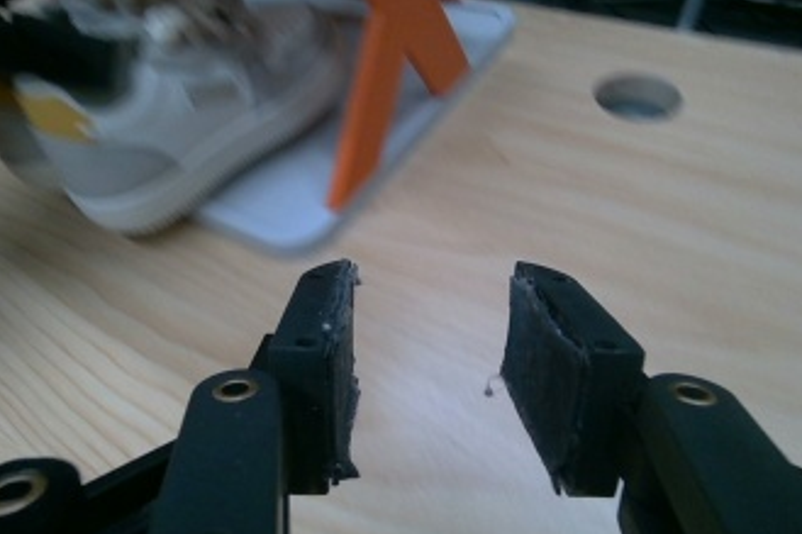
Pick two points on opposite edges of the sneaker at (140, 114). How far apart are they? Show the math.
Physical size: about 13.3 cm
Edges: (25, 114), (322, 114)
Size in pixels = 322 - 25 = 297 px
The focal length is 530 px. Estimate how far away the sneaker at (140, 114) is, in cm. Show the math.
Distance = focal length * physical size / size in pixels = 530 * 13.3 / 297 = 23.7 cm
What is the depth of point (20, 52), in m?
0.202
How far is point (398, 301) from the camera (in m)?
0.237
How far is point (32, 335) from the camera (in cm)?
24.3
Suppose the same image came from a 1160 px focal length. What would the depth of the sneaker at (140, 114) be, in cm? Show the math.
Distance = focal length * physical size / size in pixels = 1160 * 13.3 / 297 = 51.9 cm
